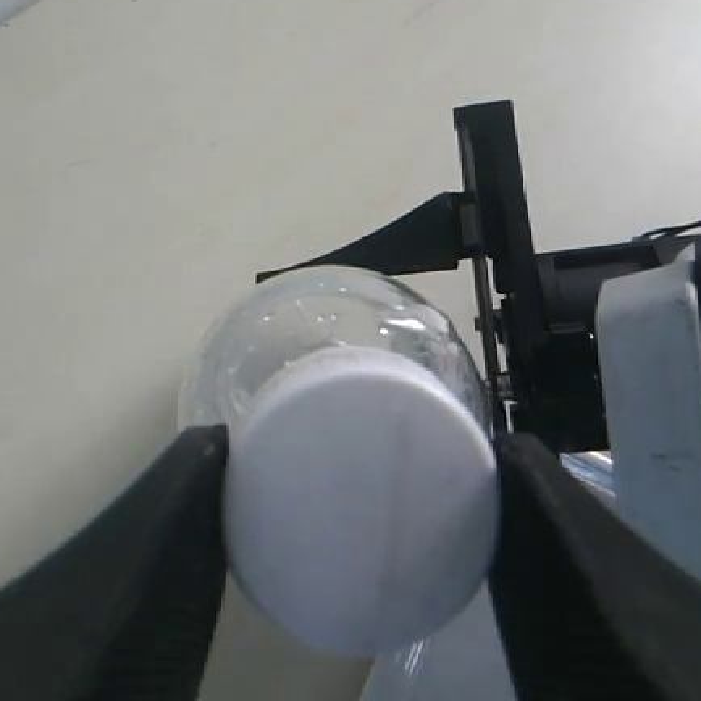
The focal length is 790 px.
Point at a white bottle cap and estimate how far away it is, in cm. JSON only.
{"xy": [364, 478], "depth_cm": 10.1}
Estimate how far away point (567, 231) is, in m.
0.392
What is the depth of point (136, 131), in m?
0.383
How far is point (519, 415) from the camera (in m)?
0.240
